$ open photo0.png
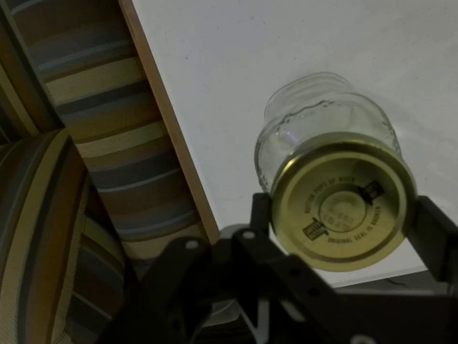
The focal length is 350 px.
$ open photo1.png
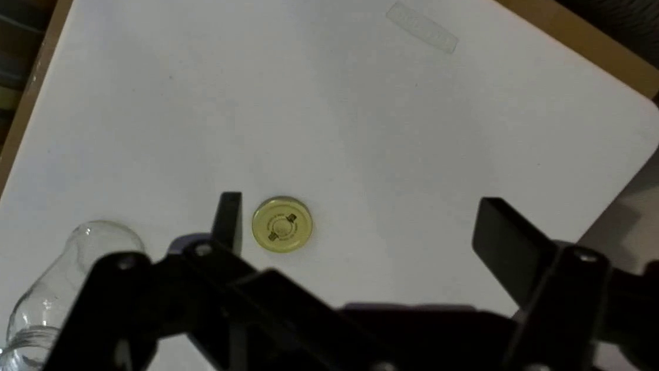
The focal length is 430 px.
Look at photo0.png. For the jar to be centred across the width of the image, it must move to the left.
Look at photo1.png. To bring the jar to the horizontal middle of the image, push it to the right.
